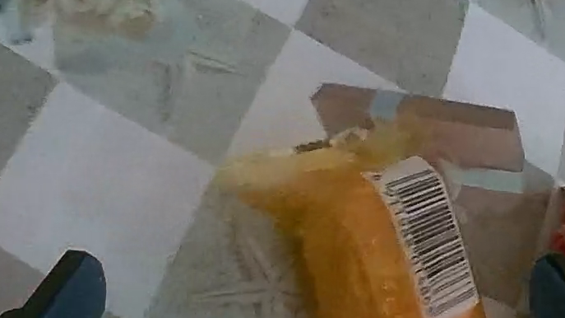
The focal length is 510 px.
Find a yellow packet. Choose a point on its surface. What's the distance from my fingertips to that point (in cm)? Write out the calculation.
Where the fingertips would meet: pixel (312, 242), depth ≈ 13.1 cm
Yellow packet: pixel (368, 216), depth ≈ 13.5 cm
Forward = object depth - fingertip depth = 13.5 - 13.1 = 0.4 cm
Right of the fingertips ≈ 1.5 cm
Down from the fingertips ≈ -0.6 cm
Straight-line distance = √(forward² + right² + down²) = √(0.4² + 1.5² + (-0.6)²) = 1.7 cm
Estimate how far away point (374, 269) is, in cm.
12.9
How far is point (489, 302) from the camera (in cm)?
18.1
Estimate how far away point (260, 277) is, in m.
0.162
